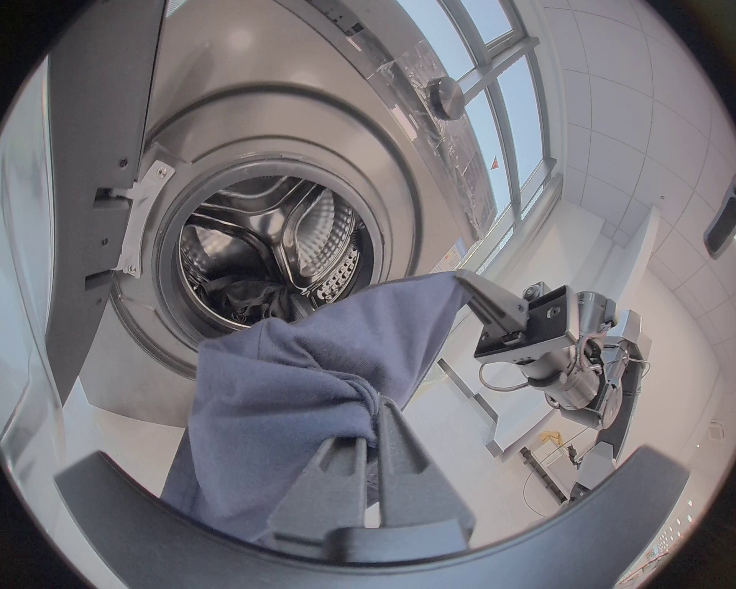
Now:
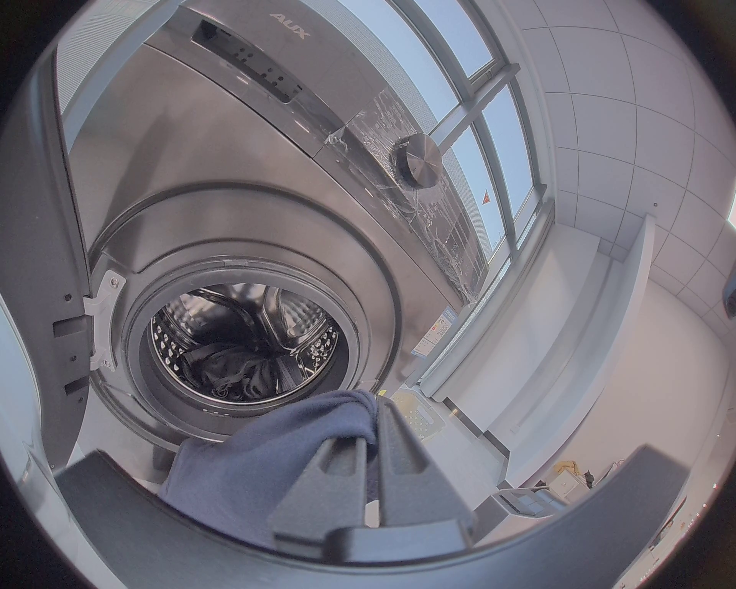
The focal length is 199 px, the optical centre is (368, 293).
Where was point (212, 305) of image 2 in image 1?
[229, 241]
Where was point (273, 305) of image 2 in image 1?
[290, 240]
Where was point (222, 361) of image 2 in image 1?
[242, 287]
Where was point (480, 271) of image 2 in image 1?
[489, 211]
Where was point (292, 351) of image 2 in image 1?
[304, 290]
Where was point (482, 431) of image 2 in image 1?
[473, 394]
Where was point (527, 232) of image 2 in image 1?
[532, 204]
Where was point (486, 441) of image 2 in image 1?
[476, 404]
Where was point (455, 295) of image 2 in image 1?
[467, 227]
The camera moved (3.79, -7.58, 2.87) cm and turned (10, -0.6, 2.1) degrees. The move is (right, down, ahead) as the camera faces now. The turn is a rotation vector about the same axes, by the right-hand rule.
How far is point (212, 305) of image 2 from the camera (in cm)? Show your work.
Match in image 1: (229, 241)
Lens distortion: too large to triangulate
Depth: about 41.3 cm
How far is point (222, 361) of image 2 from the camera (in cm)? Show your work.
Match in image 1: (242, 287)
Lens distortion: too large to triangulate
Depth: about 32.6 cm
